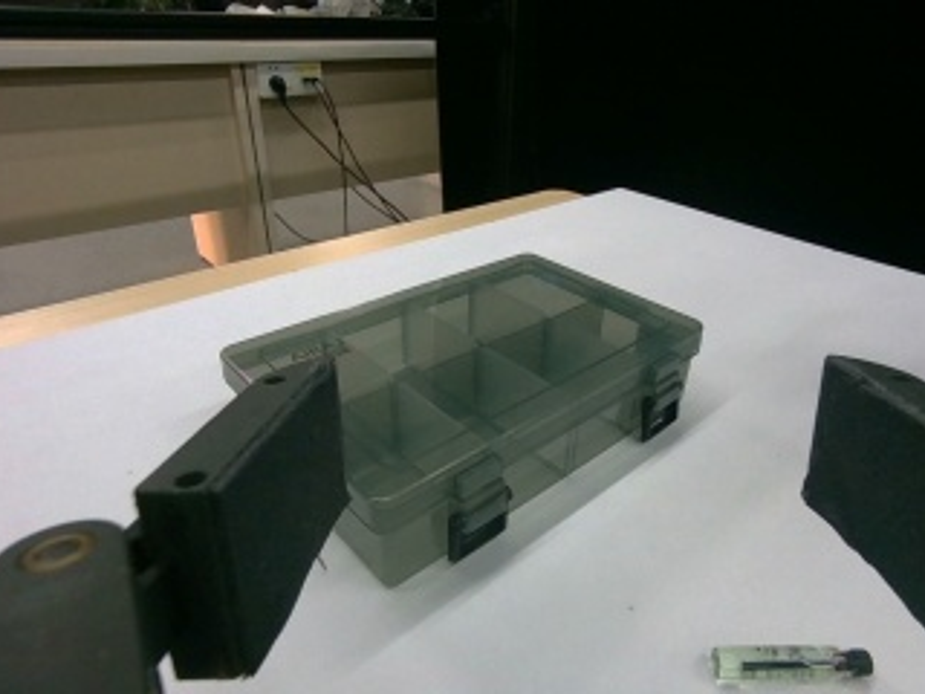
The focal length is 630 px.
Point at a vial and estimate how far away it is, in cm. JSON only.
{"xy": [790, 660], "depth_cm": 20.5}
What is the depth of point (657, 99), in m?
1.173
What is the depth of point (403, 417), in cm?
27.8
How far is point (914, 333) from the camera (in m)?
0.436
